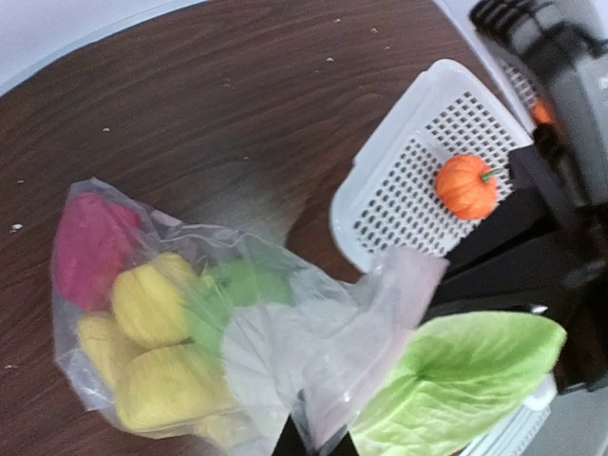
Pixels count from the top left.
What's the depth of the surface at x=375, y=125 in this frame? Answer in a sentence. The depth is 37.3 cm.
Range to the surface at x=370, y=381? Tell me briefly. About 8.6 cm.
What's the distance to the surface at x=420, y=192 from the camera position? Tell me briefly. Depth: 36.5 cm.
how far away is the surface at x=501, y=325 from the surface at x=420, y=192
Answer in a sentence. The distance is about 30.5 cm.
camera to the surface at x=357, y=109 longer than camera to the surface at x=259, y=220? yes
